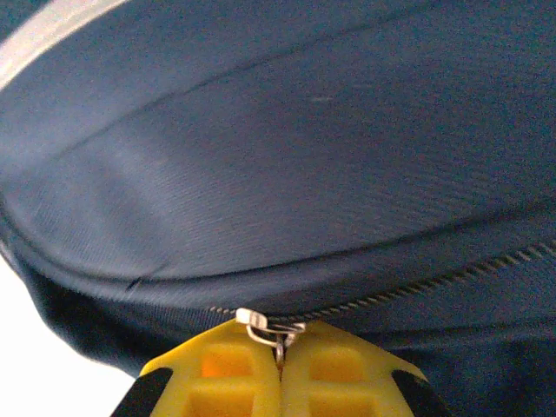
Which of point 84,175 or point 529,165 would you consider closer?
point 529,165

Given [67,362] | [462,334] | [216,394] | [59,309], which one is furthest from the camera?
[67,362]

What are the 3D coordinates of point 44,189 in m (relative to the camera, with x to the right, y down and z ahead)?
(-0.069, -0.006, 0.100)

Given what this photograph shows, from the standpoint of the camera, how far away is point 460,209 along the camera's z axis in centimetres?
6.4

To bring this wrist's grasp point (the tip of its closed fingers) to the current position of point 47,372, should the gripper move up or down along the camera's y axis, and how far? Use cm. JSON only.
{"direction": "down", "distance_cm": 5.6}

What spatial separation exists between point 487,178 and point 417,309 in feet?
0.112

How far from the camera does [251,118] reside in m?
0.071

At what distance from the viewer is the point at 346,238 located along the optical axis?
6.7 centimetres

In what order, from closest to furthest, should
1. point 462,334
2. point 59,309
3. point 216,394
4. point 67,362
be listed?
point 216,394 → point 462,334 → point 59,309 → point 67,362

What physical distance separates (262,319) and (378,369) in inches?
1.01

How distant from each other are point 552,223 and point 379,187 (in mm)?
33

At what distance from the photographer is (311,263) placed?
0.230 feet

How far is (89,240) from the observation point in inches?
3.80

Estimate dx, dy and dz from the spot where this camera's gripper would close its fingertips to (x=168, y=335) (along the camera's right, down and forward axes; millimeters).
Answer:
(-36, 7, 13)

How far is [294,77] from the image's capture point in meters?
0.070

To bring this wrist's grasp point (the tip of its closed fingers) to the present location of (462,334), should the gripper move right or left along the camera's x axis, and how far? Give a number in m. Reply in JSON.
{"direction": "right", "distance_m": 0.044}

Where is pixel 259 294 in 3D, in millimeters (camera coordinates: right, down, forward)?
(-4, 18, 73)

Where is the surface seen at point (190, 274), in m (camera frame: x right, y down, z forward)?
(-0.020, 0.015, 0.080)

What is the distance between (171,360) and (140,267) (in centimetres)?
3.0

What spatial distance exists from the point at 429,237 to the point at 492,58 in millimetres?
36

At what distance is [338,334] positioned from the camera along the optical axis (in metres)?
0.078

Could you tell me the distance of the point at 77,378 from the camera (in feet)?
0.608

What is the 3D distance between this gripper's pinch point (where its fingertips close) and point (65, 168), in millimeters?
76

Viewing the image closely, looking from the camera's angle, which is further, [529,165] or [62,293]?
[62,293]

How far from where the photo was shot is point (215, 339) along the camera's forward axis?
0.074 metres
